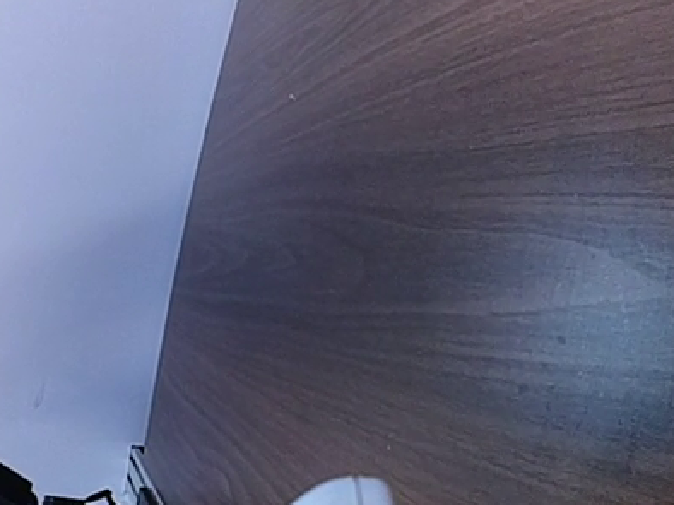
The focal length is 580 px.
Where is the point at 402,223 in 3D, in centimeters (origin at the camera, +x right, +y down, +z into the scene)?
(3.3, -1.5, 29.4)

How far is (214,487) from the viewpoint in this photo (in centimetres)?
44.2

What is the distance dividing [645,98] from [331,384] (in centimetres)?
22.2

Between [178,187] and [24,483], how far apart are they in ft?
1.991

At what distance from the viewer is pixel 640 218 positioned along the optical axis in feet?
0.570

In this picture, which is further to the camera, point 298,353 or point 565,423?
point 298,353

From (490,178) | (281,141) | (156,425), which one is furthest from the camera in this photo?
(156,425)

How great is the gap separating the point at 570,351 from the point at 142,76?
0.693 meters

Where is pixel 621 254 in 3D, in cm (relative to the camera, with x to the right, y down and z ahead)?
(9.5, -0.1, 17.8)

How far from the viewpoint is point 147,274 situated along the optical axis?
0.729 m

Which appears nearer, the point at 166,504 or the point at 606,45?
the point at 606,45

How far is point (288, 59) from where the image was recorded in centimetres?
50.2

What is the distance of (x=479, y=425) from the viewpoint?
8.49 inches

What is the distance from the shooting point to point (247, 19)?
26.35 inches

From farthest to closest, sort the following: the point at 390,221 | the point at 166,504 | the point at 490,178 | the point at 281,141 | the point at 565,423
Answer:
1. the point at 166,504
2. the point at 281,141
3. the point at 390,221
4. the point at 490,178
5. the point at 565,423

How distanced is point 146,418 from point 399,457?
57.8 centimetres

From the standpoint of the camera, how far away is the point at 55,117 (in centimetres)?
67.4

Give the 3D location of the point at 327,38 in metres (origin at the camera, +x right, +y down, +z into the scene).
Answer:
(-0.005, -0.167, 0.433)

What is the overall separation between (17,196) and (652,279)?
0.702 meters

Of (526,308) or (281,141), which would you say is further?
(281,141)

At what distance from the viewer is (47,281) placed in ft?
2.196

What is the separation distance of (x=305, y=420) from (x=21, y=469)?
542 mm

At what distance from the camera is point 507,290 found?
8.70 inches
